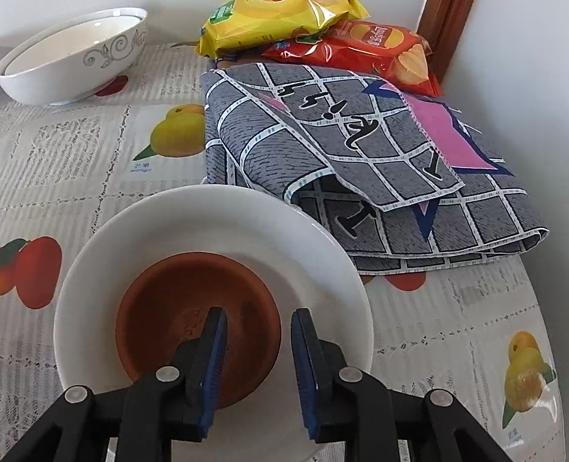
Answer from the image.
Depth reading at the surface at [486, 425]?
(a) 0.27 m (b) 0.14 m
b
does the surface at [335, 91] sit closer to the lens than the surface at [467, 42] does
(a) Yes (b) No
a
I'd like to know the distance between the surface at [181, 439] and the surface at [196, 242].
(a) 0.09 m (b) 0.16 m (c) 0.27 m
a
Camera-wise, the surface at [141, 444] or the surface at [58, 272], which is closer?
(a) the surface at [141, 444] (b) the surface at [58, 272]
a
does the surface at [181, 439] sit closer to the lens than the surface at [196, 242] does
(a) No (b) Yes
b
The surface at [335, 91] and the surface at [467, 42]: distance?
(a) 0.24 m (b) 0.52 m (c) 0.35 m (d) 0.76 m
c
